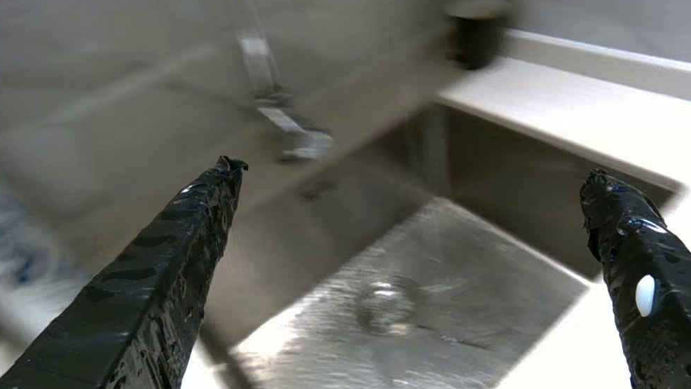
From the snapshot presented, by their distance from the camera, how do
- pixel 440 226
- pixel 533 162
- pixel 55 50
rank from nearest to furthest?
pixel 55 50, pixel 533 162, pixel 440 226

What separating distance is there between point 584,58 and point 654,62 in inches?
3.90

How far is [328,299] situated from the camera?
76.6cm

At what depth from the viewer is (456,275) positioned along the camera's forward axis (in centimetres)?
75.0

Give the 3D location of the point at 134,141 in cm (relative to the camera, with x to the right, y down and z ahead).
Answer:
(-28.3, -7.1, 63.9)

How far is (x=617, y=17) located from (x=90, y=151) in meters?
0.745

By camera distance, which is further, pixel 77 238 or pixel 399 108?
pixel 399 108

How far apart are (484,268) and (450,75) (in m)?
0.338

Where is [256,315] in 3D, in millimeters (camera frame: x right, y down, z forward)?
(-140, 191, 726)

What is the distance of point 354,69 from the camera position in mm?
805

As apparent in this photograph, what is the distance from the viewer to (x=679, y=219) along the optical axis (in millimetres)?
467

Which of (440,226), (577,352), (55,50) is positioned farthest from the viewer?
(440,226)

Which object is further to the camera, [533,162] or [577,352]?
[533,162]

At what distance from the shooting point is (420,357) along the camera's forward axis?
65.5cm

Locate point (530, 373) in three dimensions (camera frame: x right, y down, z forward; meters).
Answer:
(0.157, 0.152, 0.380)

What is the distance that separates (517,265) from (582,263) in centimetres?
9.7

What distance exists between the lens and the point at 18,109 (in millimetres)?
553

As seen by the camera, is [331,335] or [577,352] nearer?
[577,352]

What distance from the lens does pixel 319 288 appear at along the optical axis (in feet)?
2.571

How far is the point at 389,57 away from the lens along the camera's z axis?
835 millimetres

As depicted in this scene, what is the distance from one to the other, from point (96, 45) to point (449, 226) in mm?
597

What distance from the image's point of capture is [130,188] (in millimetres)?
659

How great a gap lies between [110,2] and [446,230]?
1.970 feet
